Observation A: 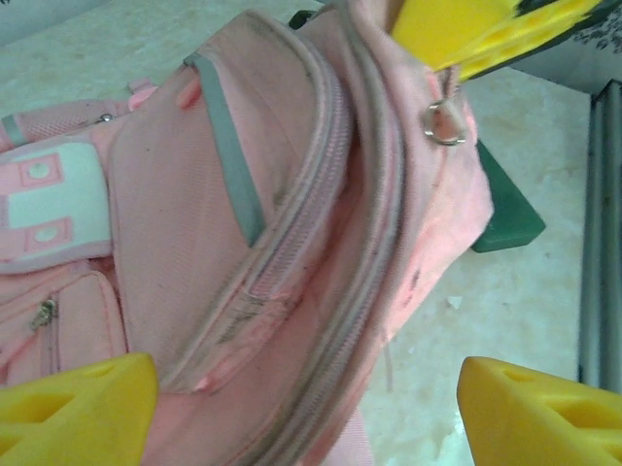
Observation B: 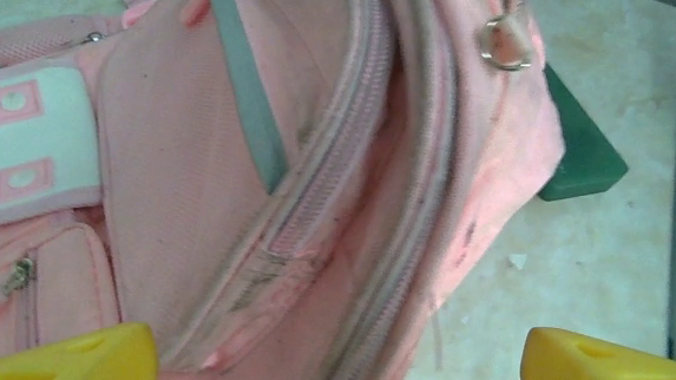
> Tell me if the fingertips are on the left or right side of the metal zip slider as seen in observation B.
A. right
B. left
A
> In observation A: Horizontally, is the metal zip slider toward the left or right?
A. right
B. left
B
